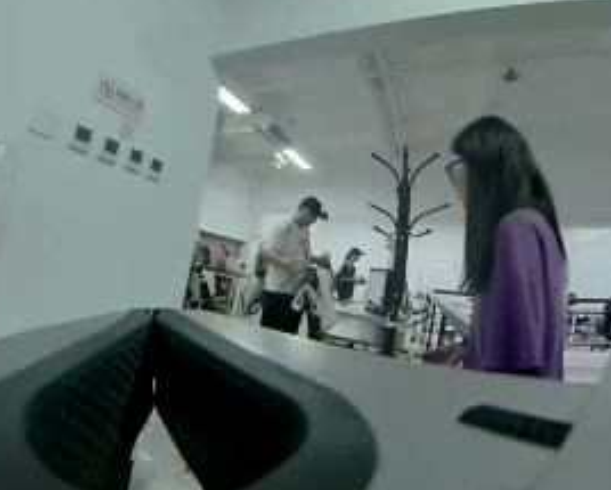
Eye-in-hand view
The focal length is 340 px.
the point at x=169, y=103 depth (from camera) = 127.3 centimetres
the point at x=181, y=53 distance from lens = 129.4 centimetres
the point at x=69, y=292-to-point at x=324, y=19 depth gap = 40.7 centimetres
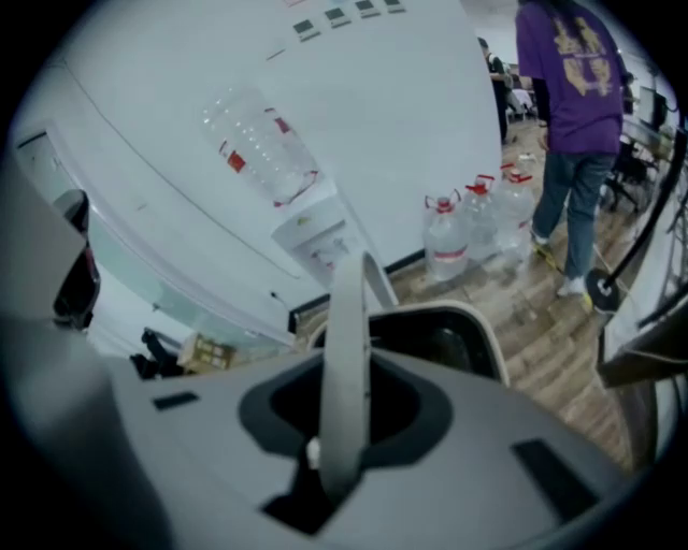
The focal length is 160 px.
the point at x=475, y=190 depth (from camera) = 62.8 centimetres
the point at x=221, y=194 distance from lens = 61.0 centimetres
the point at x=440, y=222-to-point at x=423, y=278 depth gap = 32.1 centimetres
